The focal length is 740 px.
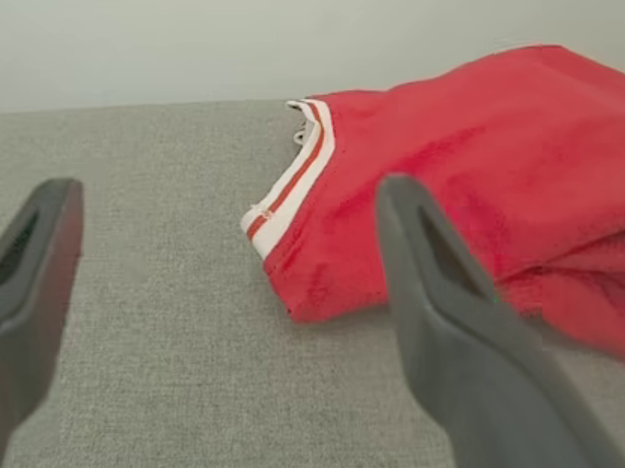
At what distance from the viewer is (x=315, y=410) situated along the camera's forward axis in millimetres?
262

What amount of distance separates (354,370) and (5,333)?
203 millimetres

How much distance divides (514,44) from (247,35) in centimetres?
21.8

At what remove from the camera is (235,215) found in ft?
1.124

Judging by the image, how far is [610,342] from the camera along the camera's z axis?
28.3 centimetres

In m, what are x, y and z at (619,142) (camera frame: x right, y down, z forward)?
(0.120, -0.037, 0.300)

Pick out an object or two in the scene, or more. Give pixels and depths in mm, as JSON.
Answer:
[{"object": "garment", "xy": [586, 212], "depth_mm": 266}]

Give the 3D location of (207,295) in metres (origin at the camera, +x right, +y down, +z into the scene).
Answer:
(-0.042, 0.024, 0.300)

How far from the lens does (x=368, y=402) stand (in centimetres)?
26.6

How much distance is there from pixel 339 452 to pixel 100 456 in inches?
3.00

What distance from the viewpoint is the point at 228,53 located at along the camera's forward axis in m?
0.593

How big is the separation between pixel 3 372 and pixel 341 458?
0.182m

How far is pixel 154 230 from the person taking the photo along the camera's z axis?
331 millimetres

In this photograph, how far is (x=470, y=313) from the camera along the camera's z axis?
0.281 ft

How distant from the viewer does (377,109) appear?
13.69 inches
